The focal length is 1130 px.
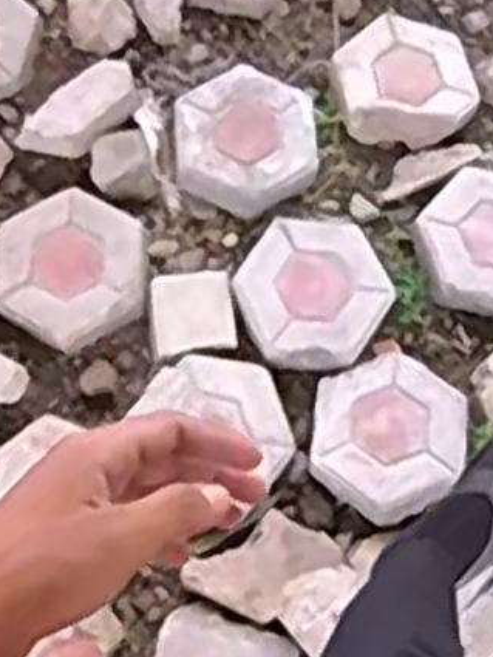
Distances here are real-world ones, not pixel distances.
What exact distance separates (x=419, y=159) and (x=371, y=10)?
0.266 m

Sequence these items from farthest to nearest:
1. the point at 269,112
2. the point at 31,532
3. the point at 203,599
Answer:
the point at 269,112 > the point at 203,599 > the point at 31,532

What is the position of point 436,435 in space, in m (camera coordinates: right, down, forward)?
(0.250, 0.139, 1.496)

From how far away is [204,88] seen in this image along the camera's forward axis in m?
1.647

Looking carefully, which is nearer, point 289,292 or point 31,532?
point 31,532

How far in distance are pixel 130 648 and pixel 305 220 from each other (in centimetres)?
60.4

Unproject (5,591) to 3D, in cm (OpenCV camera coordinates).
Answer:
(-8.7, 9.4, 42.7)

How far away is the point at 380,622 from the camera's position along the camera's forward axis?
41.97 inches

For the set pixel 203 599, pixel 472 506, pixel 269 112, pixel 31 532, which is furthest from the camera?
pixel 269 112

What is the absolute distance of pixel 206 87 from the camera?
1.647 metres

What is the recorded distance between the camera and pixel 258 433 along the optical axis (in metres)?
1.491

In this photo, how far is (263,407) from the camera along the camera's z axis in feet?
4.940

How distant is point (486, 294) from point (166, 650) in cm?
63.0

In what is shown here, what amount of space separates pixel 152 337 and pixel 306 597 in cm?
40.5

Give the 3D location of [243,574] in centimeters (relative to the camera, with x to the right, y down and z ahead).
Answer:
(-0.3, 30.3, 145.0)

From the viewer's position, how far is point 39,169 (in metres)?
1.646

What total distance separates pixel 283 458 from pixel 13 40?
72.6 cm

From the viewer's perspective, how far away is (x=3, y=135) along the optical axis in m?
1.657

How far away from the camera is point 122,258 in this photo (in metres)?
1.574

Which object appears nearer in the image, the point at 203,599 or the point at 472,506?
the point at 472,506

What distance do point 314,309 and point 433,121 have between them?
346 mm

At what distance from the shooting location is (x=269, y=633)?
4.595ft
